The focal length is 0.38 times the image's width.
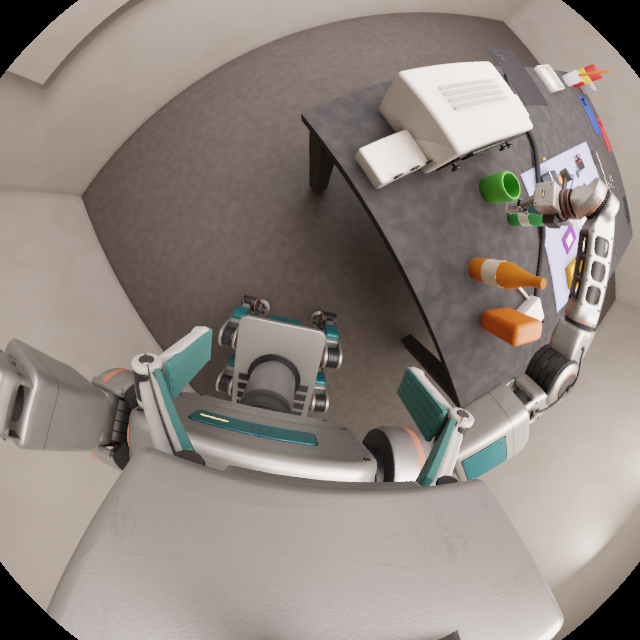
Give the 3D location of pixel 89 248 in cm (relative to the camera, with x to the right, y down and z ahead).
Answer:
(-153.8, -47.7, 103.8)

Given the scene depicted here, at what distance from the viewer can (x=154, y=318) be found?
4.355ft

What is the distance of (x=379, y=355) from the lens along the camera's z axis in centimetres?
145.8

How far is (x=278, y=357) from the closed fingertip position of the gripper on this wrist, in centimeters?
66.9

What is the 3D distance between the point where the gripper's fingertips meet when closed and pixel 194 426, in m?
0.25

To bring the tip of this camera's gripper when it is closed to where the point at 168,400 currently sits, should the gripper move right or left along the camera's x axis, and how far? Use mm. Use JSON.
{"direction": "left", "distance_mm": 53}

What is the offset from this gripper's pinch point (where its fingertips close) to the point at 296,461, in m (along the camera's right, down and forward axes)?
(-0.023, 0.154, 0.110)

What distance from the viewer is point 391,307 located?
137.4cm

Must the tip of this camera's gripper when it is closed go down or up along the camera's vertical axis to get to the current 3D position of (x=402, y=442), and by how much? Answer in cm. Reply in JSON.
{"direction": "down", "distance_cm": 17.5}

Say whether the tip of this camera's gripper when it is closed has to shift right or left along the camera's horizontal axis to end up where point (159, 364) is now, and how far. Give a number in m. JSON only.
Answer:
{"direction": "left", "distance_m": 0.071}

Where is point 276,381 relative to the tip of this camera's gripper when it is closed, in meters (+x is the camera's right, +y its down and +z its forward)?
(-0.122, 0.151, 0.524)

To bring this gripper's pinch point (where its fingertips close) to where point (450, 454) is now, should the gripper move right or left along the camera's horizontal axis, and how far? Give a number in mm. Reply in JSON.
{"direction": "right", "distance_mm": 69}

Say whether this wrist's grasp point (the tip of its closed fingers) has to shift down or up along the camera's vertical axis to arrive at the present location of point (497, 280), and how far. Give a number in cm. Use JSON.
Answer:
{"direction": "up", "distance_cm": 12.6}

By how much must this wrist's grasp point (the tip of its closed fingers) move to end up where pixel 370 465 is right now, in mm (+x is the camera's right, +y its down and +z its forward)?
(81, 179, 132)

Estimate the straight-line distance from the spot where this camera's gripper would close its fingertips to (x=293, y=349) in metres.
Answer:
0.66

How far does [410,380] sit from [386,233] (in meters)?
0.47

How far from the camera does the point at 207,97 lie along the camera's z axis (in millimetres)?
935

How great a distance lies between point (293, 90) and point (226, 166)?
0.63 metres

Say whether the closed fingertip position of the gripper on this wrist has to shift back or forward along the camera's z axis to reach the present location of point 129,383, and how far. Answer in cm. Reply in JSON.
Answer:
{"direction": "forward", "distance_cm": 14.7}

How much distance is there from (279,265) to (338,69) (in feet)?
4.45
